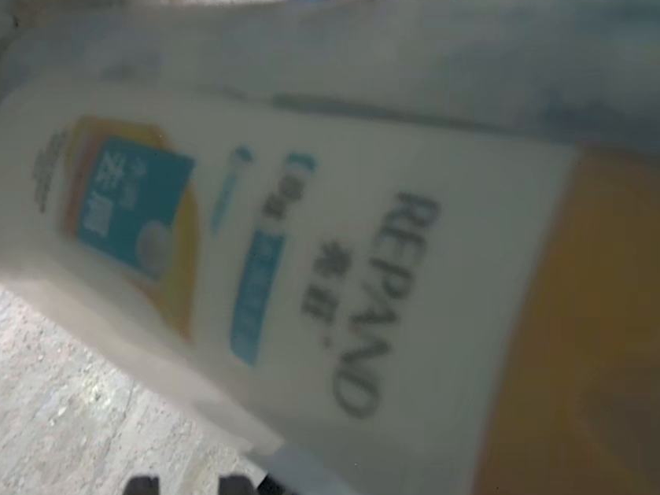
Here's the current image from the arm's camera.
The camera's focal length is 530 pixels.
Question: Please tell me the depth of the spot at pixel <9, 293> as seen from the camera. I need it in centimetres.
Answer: 11.3 centimetres

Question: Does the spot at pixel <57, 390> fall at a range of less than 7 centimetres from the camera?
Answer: No

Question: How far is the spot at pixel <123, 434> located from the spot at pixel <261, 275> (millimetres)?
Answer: 129 millimetres

